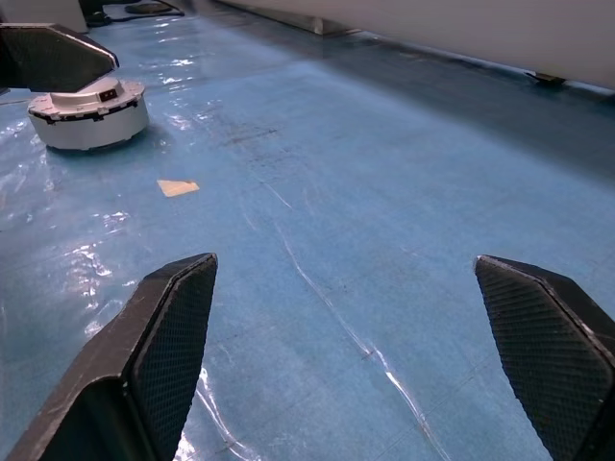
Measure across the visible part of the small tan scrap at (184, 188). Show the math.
Actual size ≈ 3.2 cm
Edge pixels: (160, 188), (199, 188)
Apparent size = 199 - 160 = 39 px
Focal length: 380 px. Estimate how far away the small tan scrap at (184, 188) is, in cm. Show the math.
Distance from the camera = focal length · actual size / apparent size = 380 · 3.2 / 39 = 31.2 cm
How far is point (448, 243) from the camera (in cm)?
25.2
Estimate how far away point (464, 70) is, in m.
0.563
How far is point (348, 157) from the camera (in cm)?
34.8
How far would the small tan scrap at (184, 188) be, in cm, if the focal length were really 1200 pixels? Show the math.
Distance from the camera = focal length · actual size / apparent size = 1200 · 3.2 / 39 = 98.5 cm
